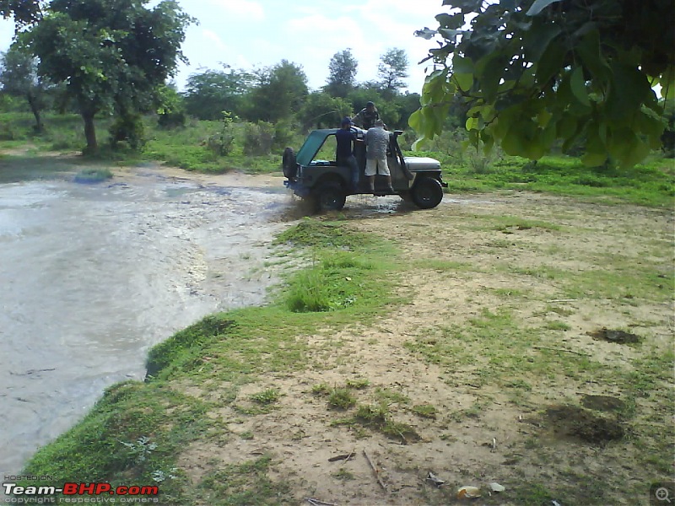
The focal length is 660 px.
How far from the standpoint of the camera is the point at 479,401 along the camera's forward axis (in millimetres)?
4309

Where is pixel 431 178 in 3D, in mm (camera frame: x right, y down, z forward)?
(1869, -1484, 13086)

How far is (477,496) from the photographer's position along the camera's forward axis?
3225 mm

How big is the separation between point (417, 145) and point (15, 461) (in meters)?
3.33

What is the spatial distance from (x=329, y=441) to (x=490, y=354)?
182 cm

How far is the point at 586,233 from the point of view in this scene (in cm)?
1050

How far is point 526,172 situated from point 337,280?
12.8m

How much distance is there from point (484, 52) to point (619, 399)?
2.89 m

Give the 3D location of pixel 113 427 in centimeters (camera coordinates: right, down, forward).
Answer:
(-137, 107, 403)

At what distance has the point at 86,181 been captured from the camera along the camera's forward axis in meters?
18.1

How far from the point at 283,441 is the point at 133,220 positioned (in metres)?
9.71

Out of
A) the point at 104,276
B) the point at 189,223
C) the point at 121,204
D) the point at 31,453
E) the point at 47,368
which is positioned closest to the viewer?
the point at 31,453

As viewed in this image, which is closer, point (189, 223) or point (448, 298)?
point (448, 298)

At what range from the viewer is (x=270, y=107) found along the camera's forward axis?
33688 mm

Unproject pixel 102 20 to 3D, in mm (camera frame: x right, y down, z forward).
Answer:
(-7984, -7898, 22375)

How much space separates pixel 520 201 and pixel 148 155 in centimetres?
1531

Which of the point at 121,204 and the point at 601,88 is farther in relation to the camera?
the point at 121,204

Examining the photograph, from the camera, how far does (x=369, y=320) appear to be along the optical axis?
5926mm

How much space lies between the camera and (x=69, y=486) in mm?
3566

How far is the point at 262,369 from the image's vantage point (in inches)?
189

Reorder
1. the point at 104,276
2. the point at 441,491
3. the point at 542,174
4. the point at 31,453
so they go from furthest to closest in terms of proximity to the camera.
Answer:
the point at 542,174
the point at 104,276
the point at 31,453
the point at 441,491

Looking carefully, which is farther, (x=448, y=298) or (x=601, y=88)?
(x=448, y=298)

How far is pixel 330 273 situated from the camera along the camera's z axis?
778cm
